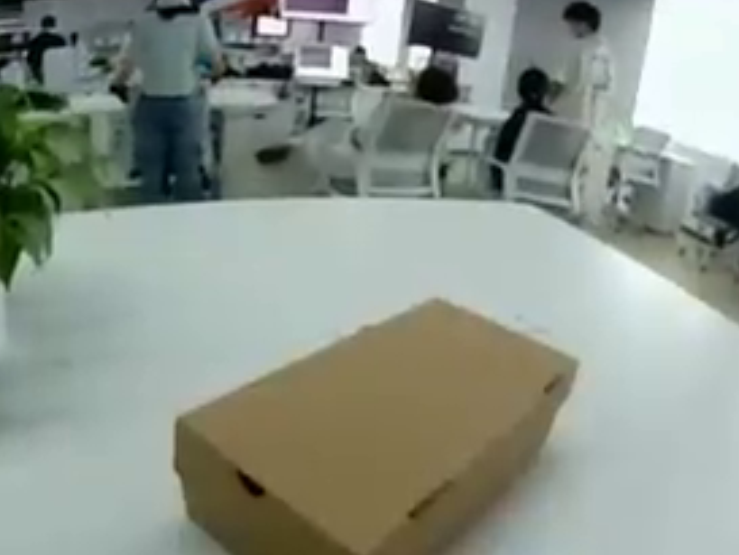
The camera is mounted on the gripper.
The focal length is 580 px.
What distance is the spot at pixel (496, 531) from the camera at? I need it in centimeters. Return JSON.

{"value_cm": 39.3}

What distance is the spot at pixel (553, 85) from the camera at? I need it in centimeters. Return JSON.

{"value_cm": 345.3}

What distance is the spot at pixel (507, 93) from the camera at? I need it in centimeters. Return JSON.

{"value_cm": 668.8}

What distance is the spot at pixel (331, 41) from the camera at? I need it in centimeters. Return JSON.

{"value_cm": 351.7}

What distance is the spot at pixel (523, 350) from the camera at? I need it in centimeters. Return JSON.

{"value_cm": 47.6}

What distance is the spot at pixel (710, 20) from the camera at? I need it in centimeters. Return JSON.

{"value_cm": 462.9}

